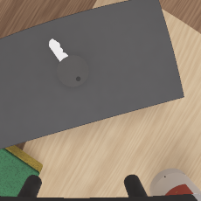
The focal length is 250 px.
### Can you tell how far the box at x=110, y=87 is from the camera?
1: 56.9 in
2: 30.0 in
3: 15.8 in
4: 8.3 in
4

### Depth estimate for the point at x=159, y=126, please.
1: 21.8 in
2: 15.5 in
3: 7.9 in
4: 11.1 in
4

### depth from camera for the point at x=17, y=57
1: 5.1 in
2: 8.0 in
2

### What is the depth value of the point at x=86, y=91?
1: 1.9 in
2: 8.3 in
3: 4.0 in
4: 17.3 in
2

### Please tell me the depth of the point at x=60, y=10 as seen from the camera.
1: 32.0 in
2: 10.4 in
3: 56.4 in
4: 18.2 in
2

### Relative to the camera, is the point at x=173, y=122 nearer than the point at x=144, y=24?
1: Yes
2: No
2

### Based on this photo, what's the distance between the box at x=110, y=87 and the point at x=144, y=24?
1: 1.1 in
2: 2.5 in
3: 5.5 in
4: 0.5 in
2

